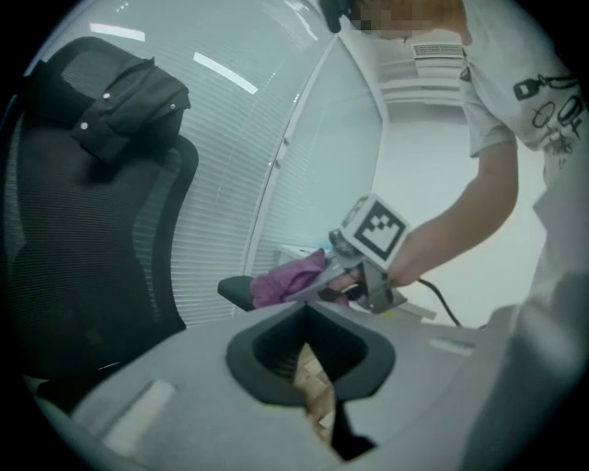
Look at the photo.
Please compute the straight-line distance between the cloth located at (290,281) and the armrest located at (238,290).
about 9.8 centimeters
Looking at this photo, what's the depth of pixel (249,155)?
about 46.3 centimeters
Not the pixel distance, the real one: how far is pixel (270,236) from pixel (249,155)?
about 34.5 centimeters
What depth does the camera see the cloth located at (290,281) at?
about 17.6 centimeters
